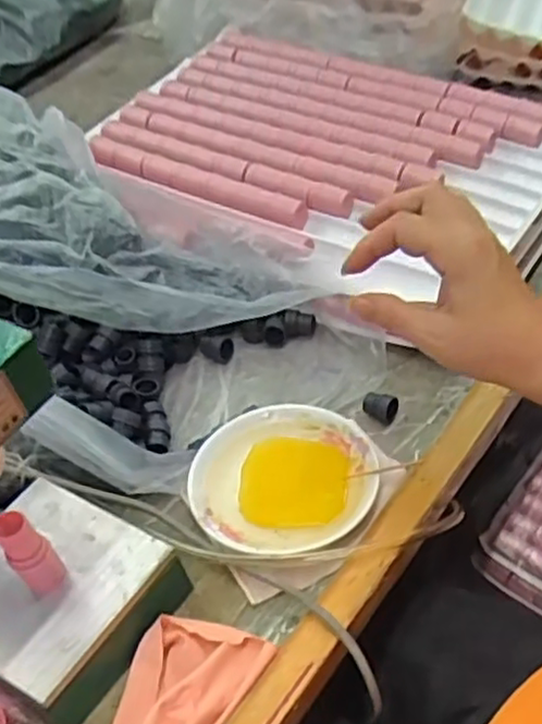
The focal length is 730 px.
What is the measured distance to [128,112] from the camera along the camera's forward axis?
822mm

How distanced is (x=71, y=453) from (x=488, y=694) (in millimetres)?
342

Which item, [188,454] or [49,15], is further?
[49,15]

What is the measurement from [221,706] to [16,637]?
0.129m

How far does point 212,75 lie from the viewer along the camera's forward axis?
0.872m

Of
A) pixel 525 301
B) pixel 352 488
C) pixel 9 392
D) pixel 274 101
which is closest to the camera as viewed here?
pixel 9 392

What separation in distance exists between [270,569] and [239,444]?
116mm

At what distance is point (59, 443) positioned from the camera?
0.529 meters

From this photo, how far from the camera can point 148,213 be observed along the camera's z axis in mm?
683

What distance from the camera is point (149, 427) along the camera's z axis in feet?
1.913

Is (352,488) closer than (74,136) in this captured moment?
Yes

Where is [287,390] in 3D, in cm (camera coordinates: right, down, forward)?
(1.5, 2.8, 61.7)

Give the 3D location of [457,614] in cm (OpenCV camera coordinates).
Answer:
(14.7, 19.8, 53.7)

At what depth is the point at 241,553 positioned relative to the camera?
0.474 m

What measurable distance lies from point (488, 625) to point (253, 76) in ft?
2.020

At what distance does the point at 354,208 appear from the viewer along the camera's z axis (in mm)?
691

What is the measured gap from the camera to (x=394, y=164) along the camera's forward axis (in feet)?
2.337

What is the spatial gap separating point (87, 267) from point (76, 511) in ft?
0.676

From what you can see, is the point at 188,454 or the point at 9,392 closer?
the point at 9,392

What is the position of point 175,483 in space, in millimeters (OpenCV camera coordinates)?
(-69, 92, 537)

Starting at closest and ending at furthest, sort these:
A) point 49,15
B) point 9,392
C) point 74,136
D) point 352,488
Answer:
1. point 9,392
2. point 352,488
3. point 74,136
4. point 49,15

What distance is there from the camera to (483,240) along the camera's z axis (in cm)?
41.1

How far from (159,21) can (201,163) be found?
381 mm
